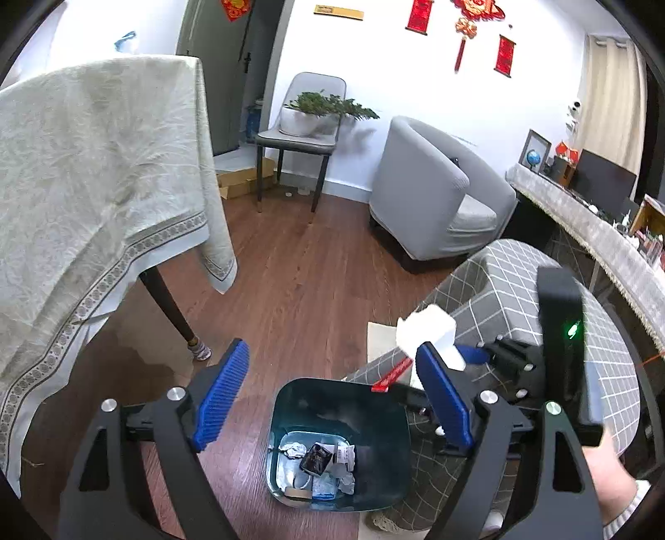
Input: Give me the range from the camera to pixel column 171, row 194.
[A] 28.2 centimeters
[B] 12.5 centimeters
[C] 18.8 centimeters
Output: A
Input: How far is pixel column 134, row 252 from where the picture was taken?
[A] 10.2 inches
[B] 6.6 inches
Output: A
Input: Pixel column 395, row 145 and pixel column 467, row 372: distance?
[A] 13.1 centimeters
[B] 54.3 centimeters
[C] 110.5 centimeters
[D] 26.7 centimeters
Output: C
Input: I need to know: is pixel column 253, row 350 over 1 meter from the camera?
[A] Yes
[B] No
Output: B
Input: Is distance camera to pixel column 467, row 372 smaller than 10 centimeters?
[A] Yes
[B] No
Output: B
